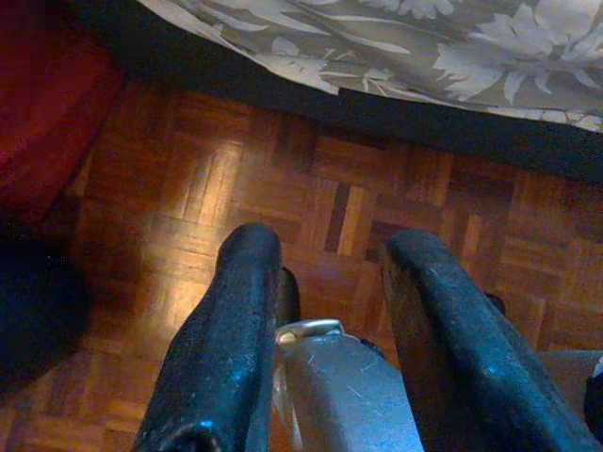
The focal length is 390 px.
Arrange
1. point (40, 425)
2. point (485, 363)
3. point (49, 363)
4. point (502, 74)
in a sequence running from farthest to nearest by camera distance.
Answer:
point (40, 425)
point (49, 363)
point (502, 74)
point (485, 363)

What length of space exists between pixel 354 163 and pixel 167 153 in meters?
0.321

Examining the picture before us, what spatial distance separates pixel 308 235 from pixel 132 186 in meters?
0.307

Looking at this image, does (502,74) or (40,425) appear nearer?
(502,74)

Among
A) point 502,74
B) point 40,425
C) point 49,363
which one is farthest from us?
point 40,425

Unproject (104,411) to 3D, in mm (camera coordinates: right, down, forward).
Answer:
(-327, 308, 623)

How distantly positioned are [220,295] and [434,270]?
4.2cm

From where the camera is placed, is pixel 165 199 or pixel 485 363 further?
pixel 165 199

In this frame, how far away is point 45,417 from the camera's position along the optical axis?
2.031 feet

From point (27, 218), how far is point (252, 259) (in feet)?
2.216

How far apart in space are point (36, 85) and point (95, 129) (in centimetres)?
14.5

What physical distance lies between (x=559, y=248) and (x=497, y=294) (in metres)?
0.145

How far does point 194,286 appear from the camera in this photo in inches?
25.00

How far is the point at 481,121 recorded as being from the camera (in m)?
0.508

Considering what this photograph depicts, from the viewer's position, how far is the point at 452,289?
0.227 feet

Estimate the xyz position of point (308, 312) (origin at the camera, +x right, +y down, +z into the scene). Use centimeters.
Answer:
(1.2, 15.0, 65.7)

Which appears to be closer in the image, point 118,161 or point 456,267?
point 456,267

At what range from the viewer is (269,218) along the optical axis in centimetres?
65.1

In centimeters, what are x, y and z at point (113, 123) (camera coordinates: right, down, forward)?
(-31.4, -17.0, 63.0)

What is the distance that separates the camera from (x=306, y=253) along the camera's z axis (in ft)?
2.155

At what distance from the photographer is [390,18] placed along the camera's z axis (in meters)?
0.337

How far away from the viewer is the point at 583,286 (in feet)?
2.251

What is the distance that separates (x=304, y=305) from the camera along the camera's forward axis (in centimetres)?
65.7
